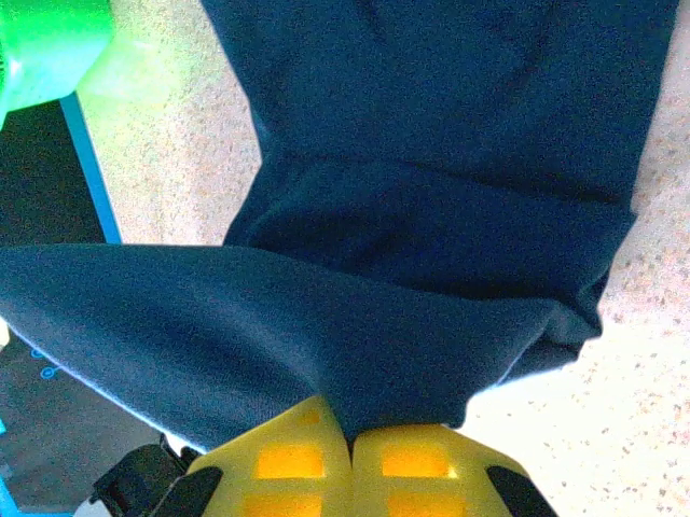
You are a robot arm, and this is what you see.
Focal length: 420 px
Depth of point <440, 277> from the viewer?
20 centimeters
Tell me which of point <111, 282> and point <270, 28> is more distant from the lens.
Point <270, 28>
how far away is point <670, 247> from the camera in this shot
16 centimeters
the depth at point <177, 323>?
14 centimeters
